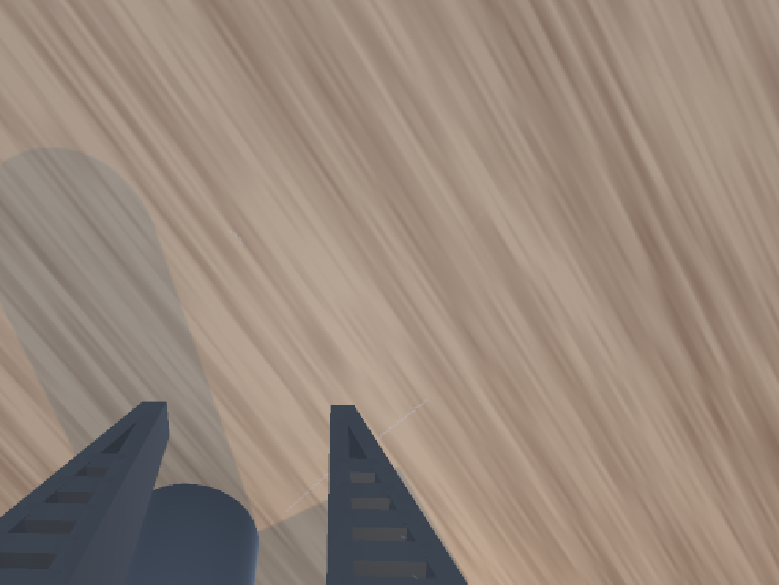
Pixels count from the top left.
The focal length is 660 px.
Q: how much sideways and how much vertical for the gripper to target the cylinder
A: Approximately 2.1 centimeters to the left and 6.7 centimeters down.
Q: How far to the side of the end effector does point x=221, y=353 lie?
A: Best guess: 1.7 centimeters to the left.
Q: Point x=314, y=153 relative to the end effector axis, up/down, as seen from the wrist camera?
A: Should be 2.7 centimeters up.
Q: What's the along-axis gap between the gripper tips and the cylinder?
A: 3.4 centimeters forward.
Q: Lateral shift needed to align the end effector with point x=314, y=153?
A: Maybe 0.8 centimeters to the right.
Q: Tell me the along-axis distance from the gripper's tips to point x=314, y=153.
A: 7.0 centimeters from the fingertips.
